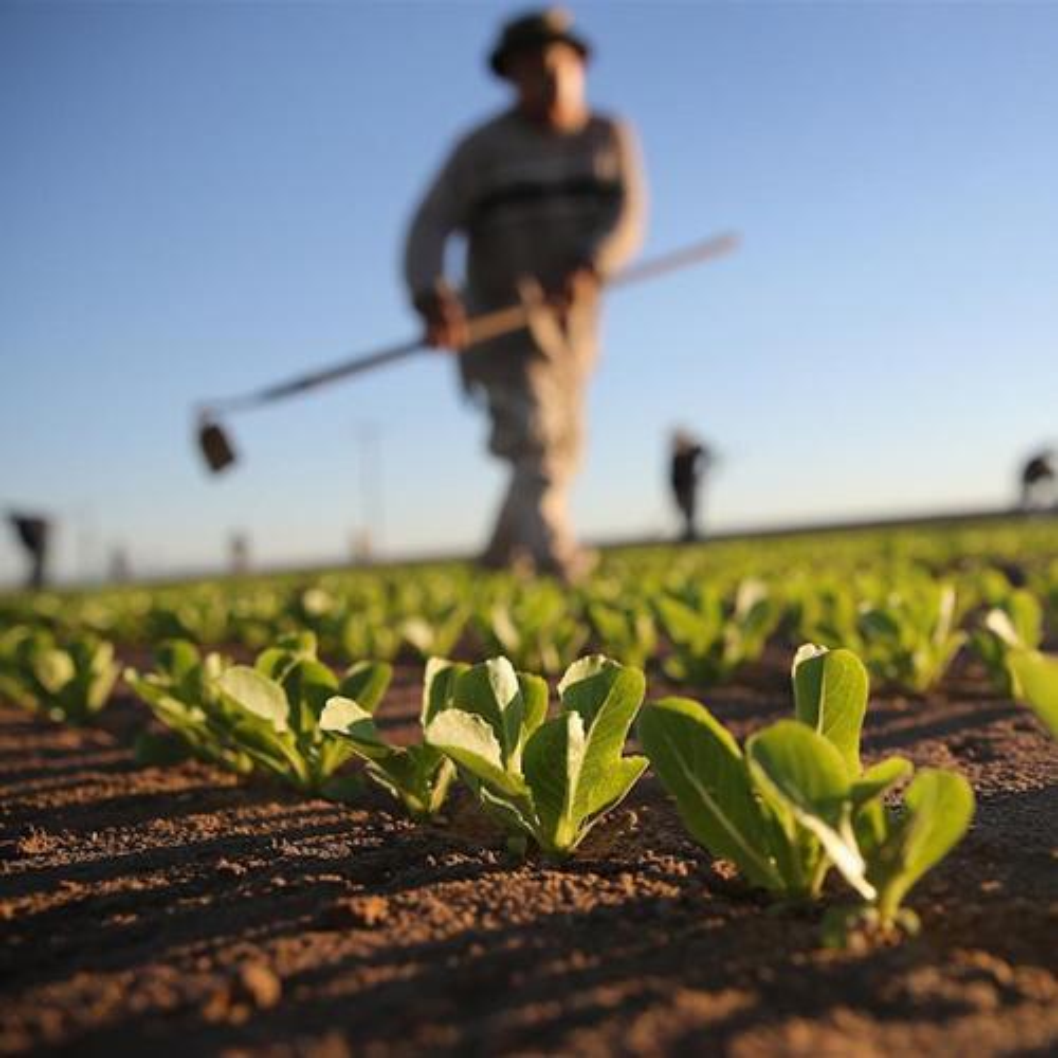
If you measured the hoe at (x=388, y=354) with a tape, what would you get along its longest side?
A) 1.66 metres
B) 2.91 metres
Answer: A)
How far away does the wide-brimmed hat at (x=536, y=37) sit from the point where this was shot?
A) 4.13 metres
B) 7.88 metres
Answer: A)
